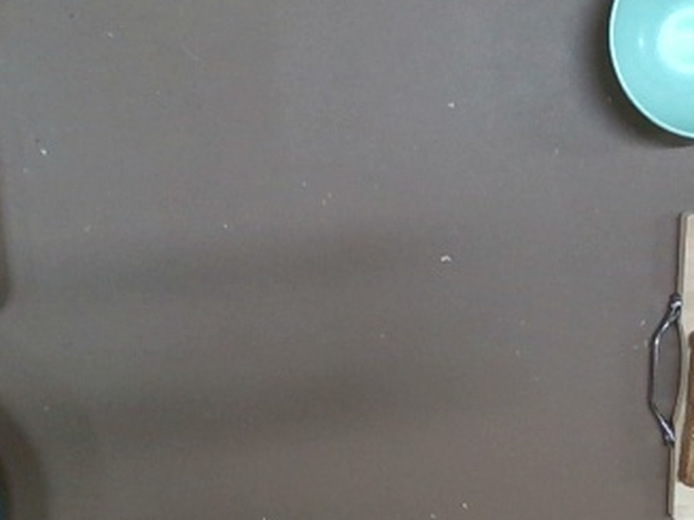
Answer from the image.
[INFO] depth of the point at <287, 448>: 63.4cm
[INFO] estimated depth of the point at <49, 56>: 61.0cm
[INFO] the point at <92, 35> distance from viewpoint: 60.4cm
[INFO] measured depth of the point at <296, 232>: 60.6cm
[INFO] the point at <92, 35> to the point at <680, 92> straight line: 40.4cm
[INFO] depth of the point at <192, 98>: 60.1cm
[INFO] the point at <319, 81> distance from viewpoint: 58.7cm
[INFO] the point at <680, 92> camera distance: 53.7cm
